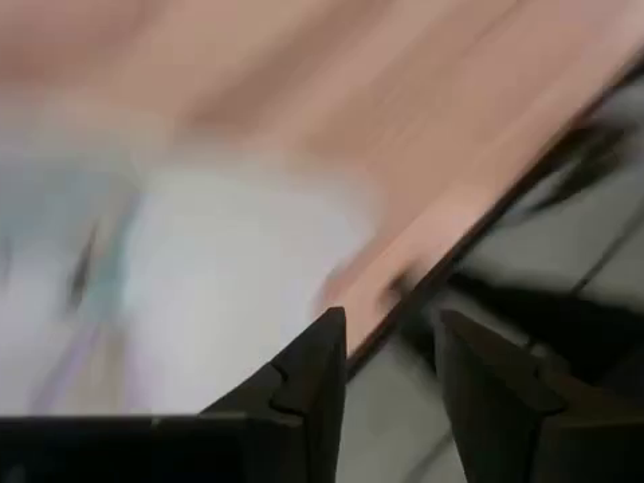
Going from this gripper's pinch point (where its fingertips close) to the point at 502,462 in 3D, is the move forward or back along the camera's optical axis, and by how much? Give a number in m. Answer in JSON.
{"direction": "back", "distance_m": 0.040}

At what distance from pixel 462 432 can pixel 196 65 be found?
0.174 metres

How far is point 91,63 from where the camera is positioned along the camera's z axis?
172mm

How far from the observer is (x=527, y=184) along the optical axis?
31.5cm

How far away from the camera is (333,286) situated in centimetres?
26.5

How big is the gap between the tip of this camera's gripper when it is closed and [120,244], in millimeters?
143

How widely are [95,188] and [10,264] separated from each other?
0.149ft

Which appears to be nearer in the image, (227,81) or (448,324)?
(448,324)

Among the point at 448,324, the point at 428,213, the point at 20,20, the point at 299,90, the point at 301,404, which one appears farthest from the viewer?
the point at 428,213

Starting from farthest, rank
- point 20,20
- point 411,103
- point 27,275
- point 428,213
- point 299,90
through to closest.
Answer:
point 428,213, point 411,103, point 299,90, point 27,275, point 20,20

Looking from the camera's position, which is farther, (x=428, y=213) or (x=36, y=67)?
(x=428, y=213)

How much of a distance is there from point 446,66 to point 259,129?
11.7cm

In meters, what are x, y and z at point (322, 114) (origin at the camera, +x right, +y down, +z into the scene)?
(0.001, -0.064, 0.222)

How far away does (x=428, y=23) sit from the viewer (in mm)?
231

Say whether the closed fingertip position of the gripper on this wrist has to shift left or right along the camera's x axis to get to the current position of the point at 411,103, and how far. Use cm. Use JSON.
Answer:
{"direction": "right", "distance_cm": 3.4}

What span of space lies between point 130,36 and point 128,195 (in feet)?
0.210

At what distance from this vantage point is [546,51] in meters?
0.277

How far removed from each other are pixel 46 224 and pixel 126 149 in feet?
0.146

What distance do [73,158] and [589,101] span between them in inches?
13.31

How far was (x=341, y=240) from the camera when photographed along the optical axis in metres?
0.255

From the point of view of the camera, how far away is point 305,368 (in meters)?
0.073

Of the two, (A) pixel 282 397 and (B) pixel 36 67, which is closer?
(A) pixel 282 397

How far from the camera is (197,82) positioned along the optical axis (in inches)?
7.53

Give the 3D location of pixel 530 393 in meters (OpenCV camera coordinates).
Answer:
(0.031, 0.023, 0.062)

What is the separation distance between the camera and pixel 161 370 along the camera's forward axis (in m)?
0.231

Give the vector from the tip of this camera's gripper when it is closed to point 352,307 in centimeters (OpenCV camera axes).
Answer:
(0.3, 2.2, 16.9)

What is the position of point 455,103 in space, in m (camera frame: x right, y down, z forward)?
(0.081, -0.083, 0.258)
